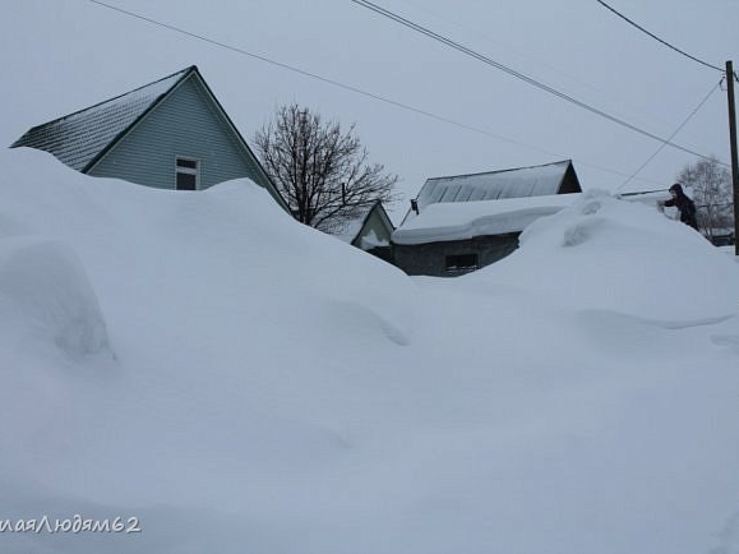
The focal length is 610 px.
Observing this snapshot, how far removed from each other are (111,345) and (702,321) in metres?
5.18

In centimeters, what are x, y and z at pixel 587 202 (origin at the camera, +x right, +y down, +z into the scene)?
(315, -108, 883)

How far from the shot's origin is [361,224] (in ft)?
97.5

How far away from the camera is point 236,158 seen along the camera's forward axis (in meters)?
18.6

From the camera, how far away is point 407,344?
451cm

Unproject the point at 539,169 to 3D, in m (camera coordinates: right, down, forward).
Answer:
(7.64, -4.85, 27.54)

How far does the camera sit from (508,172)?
27.6m

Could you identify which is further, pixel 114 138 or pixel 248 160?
pixel 248 160

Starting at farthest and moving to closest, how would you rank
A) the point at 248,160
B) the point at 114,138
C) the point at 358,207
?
the point at 358,207 > the point at 248,160 > the point at 114,138

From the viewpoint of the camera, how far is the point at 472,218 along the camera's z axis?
1578cm

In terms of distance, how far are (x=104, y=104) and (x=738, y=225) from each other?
61.5 feet

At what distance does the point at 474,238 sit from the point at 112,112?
10.7 meters

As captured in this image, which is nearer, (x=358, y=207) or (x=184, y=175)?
(x=184, y=175)

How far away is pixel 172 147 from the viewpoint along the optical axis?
16957 mm

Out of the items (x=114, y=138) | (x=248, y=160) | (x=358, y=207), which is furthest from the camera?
(x=358, y=207)

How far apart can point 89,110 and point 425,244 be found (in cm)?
1118

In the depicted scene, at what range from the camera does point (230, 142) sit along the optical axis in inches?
728

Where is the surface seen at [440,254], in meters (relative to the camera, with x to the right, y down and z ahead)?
(1.93, -0.60, 16.51)

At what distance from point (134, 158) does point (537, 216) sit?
34.1 ft

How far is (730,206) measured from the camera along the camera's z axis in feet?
185

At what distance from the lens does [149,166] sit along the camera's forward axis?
1630cm

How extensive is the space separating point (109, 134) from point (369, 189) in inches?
670
